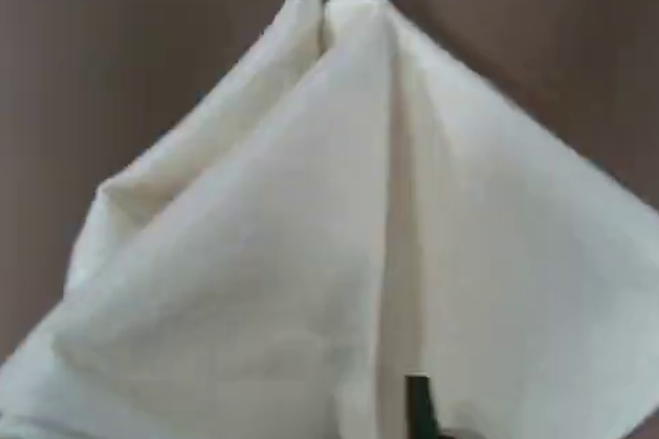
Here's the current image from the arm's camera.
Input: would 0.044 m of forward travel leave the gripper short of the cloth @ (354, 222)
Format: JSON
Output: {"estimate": false}
